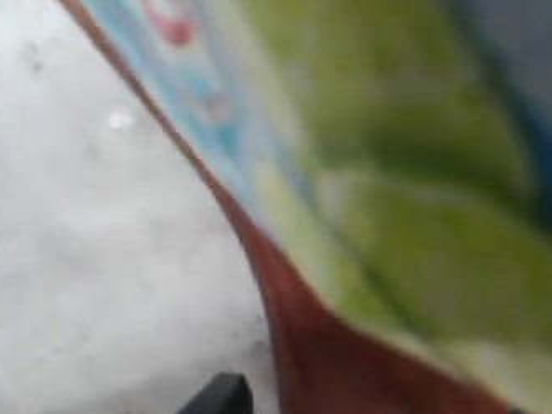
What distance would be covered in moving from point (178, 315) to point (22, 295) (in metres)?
0.025

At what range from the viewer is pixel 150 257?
5.42 inches

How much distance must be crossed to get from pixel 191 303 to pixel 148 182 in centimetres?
2.2

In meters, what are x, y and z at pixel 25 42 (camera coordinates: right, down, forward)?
(-0.037, -0.025, 0.129)

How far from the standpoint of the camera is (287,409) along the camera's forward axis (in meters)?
0.138

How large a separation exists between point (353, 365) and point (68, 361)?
0.049 metres

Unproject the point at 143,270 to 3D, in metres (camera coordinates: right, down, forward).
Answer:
(-0.022, 0.011, 0.138)

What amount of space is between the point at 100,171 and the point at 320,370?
48 millimetres

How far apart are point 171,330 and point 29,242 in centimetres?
2.7

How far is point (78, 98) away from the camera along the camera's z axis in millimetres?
131

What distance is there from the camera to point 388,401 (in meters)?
0.132

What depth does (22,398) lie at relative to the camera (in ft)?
0.473

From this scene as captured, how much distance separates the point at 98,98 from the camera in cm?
13.1

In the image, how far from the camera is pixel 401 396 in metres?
0.132

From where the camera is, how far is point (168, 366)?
0.469 ft

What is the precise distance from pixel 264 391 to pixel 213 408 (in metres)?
0.042

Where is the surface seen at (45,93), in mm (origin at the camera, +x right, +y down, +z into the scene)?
(-35, -17, 131)

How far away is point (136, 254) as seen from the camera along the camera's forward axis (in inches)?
5.41
